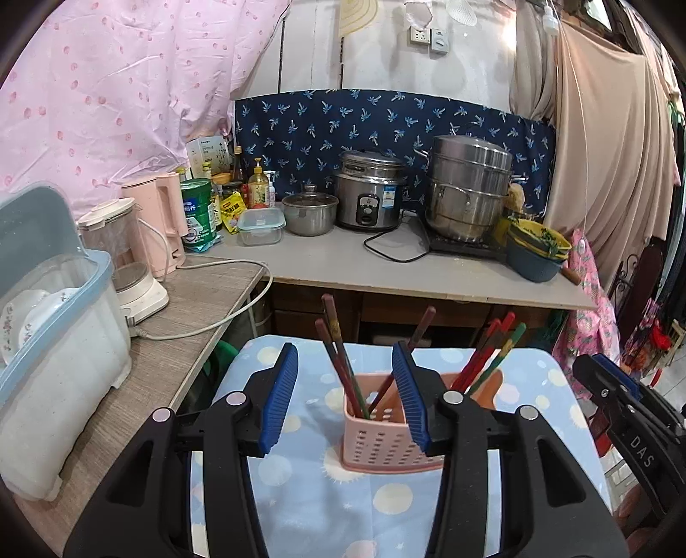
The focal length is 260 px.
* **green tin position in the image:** (x=199, y=214)
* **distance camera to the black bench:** Can't see any black bench
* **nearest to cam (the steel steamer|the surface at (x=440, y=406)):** The surface at (x=440, y=406)
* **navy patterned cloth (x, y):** (x=386, y=120)
